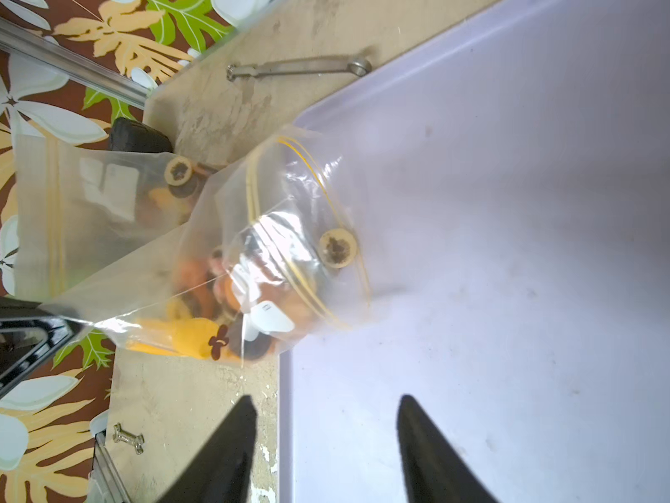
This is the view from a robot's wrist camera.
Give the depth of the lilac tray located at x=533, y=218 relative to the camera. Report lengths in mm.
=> Depth: 159 millimeters.
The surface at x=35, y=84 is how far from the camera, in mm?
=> Somewhere near 509 millimeters.
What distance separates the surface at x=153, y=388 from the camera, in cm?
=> Maybe 45.4 centimeters.
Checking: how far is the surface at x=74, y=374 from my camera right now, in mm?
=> Maybe 585 millimeters.
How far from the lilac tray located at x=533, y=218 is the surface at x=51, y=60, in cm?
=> Roughly 80.1 centimeters in a straight line.
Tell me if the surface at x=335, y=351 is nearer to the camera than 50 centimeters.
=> yes
